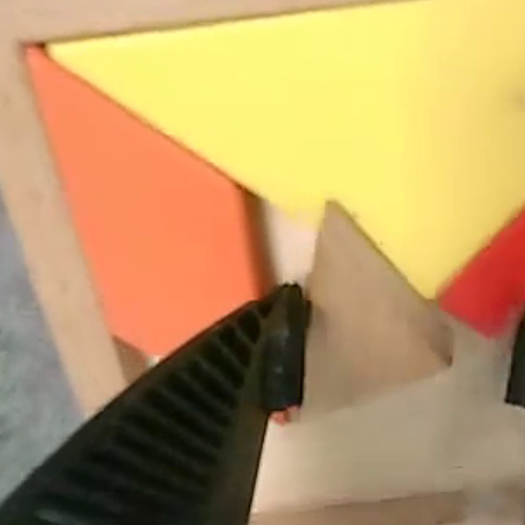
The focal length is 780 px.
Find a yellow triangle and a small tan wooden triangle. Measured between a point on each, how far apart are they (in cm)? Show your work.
Yellow triangle: pixel (423, 113), depth ≈ 11.7 cm
Small tan wooden triangle: pixel (377, 337), depth ≈ 12.6 cm
Gap in the image plane ≈ 3.6 cm
Depth gap = 12.6 - 11.7 = 0.9 cm
Total distance = sqrt(gap in the image plane^2 + depth gap^2) = sqrt(3.6^2 + 0.9^2) = 3.7 cm
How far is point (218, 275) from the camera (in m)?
0.128
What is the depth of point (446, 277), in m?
0.130
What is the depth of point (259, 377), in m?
0.109
